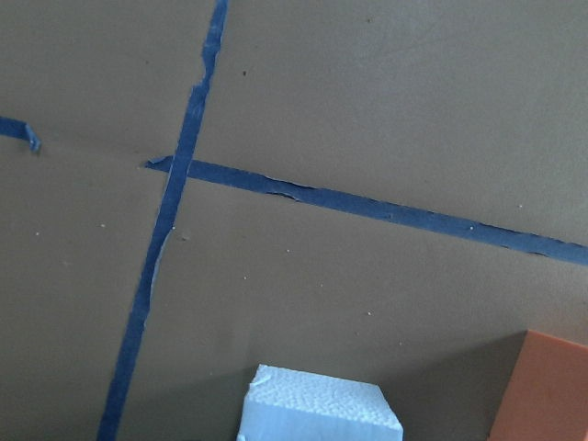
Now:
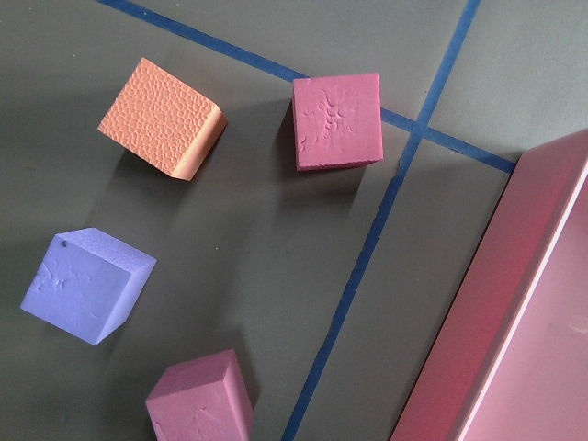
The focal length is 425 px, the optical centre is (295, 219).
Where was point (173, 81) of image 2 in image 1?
out of view
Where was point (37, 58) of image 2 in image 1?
[311, 327]
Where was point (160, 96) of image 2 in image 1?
out of view
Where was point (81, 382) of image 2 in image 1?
out of view
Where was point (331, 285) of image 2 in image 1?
out of view
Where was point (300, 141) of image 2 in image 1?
out of view
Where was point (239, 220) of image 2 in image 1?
out of view
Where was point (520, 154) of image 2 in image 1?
out of view
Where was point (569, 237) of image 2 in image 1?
out of view
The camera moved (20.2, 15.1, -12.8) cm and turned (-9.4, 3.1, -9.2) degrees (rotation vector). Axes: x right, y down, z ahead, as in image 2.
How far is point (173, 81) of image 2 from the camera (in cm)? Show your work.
In image 1: out of view, so can't triangulate
Estimated depth ≈ 29.3 cm
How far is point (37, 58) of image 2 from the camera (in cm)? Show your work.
In image 1: (311, 327)
Lens distortion: small
Without the rotation = (311, 327) rotated by (9.4, -3.1, 9.2) degrees = (276, 255)
Disparity in x = 276 − 37 = 239 px
Pixels from centre = 276 − 295 = -19 px
Depth = (focal length × move right − pixels from centre × move ahead) ÷ disparity = (425 × 20.2 − (-19) × (-12.8)) ÷ 239 = (8585 − 243.2) ÷ 239 = 8341.8 ÷ 239 = 34.9 cm
